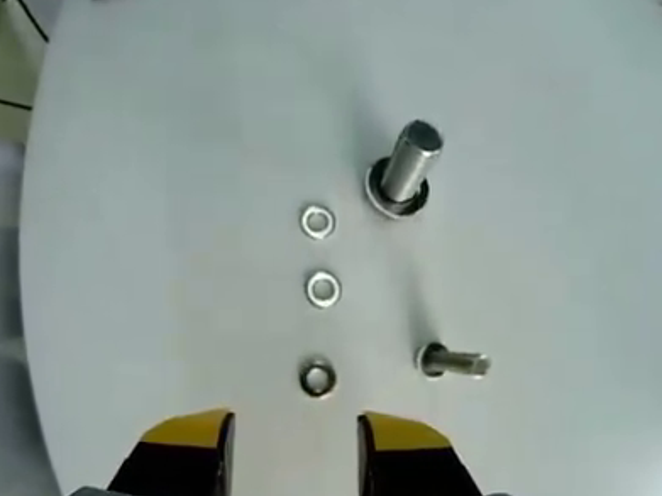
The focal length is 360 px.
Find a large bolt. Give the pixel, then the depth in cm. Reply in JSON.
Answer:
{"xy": [407, 163], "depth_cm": 15.3}

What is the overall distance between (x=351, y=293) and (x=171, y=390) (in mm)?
111

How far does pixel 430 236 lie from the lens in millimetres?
202

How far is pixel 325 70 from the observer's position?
0.749 feet

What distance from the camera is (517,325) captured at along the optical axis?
7.56 inches

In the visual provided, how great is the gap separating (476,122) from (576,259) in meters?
0.117

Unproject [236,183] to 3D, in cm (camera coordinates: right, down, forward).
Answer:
(-5.5, -3.8, 20.2)

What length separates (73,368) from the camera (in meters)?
0.166

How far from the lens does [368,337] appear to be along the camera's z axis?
18.5 centimetres

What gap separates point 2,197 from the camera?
0.630ft

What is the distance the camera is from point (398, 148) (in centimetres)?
15.1

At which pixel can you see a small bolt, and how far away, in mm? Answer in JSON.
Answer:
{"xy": [451, 358], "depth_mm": 151}

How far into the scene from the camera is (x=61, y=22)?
0.797 ft

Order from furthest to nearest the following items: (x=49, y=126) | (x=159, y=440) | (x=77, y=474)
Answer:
(x=49, y=126)
(x=77, y=474)
(x=159, y=440)

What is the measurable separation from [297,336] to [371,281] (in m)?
0.049

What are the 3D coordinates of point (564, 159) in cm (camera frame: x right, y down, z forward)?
(18.0, -6.7, 22.7)

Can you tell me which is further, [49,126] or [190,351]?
[49,126]

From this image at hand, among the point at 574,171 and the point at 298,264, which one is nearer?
the point at 298,264

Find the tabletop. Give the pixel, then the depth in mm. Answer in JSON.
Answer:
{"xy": [166, 85], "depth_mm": 219}

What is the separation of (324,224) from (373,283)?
4.2 cm
